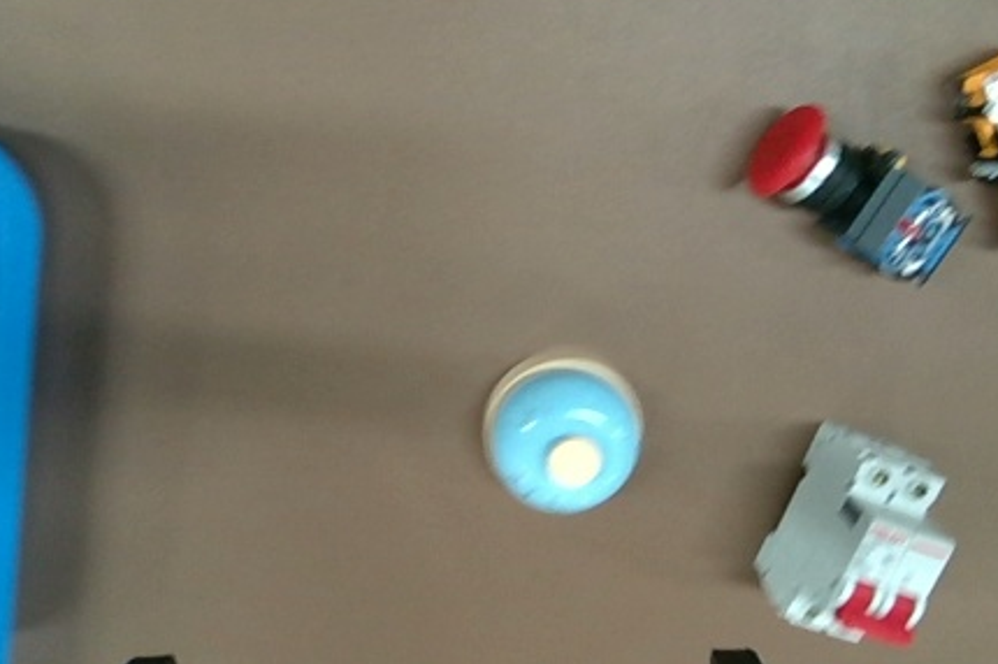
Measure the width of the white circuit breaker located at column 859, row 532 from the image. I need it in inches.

2.6

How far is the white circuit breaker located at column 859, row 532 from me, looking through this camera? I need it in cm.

33.6

